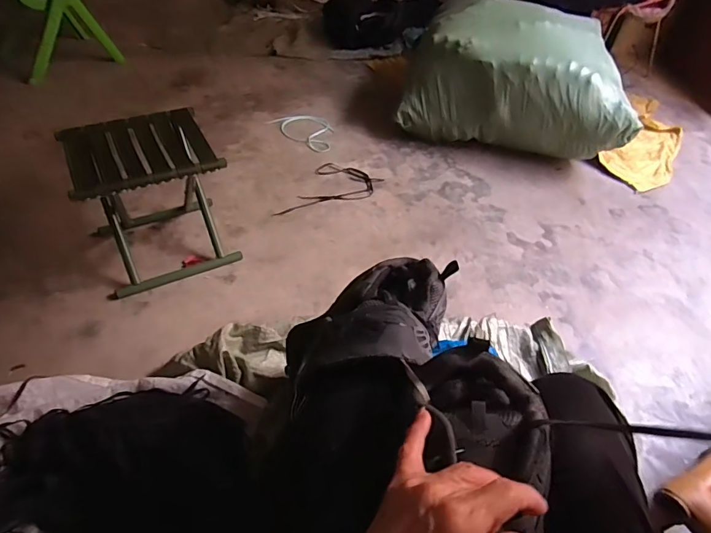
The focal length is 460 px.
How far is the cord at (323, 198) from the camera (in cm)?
143.1
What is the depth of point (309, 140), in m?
1.70
